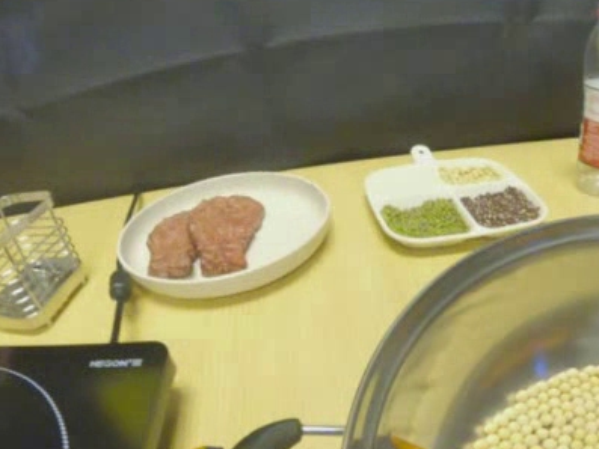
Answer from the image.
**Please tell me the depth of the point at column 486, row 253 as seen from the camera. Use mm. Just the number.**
206

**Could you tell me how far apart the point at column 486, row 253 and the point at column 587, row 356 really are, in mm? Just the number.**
93

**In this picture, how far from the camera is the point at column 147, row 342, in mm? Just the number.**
286

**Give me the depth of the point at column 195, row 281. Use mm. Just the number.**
387

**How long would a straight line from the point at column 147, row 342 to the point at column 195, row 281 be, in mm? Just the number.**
106

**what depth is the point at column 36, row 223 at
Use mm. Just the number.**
452

